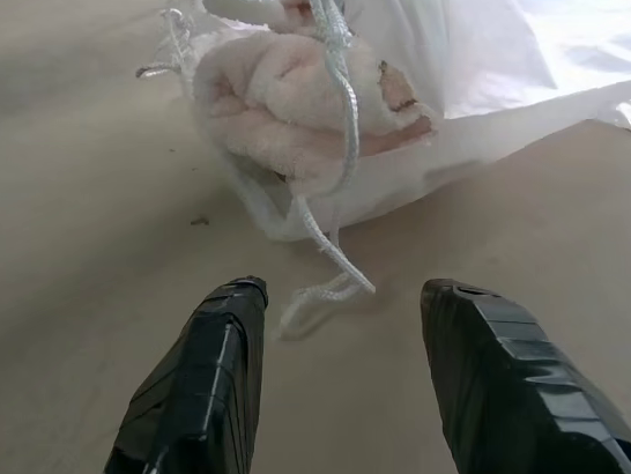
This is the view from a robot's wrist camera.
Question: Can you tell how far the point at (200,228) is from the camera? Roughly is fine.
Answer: 196 mm

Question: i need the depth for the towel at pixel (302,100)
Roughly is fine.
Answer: 164 mm

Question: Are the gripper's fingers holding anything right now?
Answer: No, they're empty.

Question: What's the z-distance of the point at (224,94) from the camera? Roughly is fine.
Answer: 196 mm

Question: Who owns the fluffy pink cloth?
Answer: I can't tell from the photo.

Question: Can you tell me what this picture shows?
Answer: Two black gripper fingers point toward a translucent white bag with a white cord and a fluffy pale pink cloth, all on a plain beige surface.

